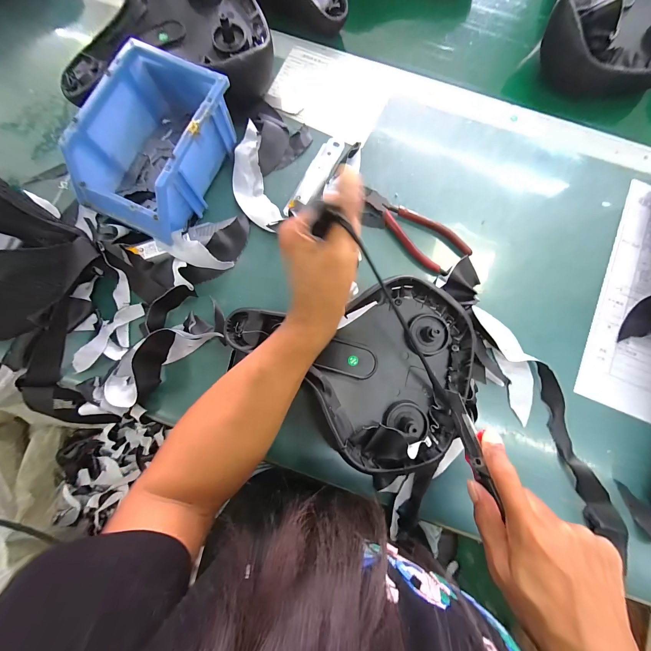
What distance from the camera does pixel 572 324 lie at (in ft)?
1.121

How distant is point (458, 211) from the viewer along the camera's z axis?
0.367 meters

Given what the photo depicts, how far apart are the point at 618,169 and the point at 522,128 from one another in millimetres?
134

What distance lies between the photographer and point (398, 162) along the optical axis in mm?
367

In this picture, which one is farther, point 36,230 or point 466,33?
point 466,33

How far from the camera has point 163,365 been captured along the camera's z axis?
323mm

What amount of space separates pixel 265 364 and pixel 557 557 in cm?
23.1

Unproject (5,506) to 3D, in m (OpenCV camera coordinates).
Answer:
(-0.713, 0.403, 0.624)

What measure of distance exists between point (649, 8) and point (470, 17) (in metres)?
0.218

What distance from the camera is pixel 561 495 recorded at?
316 millimetres

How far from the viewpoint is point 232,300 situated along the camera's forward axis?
0.341 metres

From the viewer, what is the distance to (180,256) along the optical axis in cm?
33.5

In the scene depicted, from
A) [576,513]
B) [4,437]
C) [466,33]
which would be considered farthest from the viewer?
[4,437]

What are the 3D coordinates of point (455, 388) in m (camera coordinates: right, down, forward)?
(0.132, 0.064, 0.284)

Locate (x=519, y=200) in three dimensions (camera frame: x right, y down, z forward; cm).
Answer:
(25.3, -16.2, 36.5)

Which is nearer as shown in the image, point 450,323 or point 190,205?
point 450,323

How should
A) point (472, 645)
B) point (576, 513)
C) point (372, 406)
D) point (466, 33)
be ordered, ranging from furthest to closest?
point (466, 33) > point (576, 513) > point (372, 406) > point (472, 645)

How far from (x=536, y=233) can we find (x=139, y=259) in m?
0.492

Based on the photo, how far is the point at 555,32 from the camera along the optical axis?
371 millimetres

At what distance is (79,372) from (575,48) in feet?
2.360

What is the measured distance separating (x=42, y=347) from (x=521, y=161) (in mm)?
616

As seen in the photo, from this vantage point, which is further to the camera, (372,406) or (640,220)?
(640,220)

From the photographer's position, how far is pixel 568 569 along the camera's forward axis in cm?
17.5
